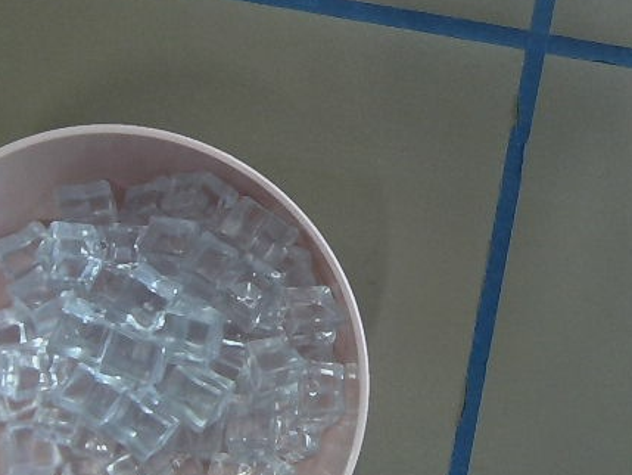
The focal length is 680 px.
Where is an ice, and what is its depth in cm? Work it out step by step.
Position in the image: (83, 201)
Opposite edges: (58, 207), (113, 200)
Apparent size = sqrt((113 - 58)**2 + (207 - 200)**2) = 55 px
True size ~ 2.5 cm
Distance = focal length * true size / apparent size = 680 * 2.5 / 55 = 30.9 cm
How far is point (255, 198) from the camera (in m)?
0.296
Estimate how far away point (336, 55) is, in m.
0.357
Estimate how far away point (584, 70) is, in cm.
35.5
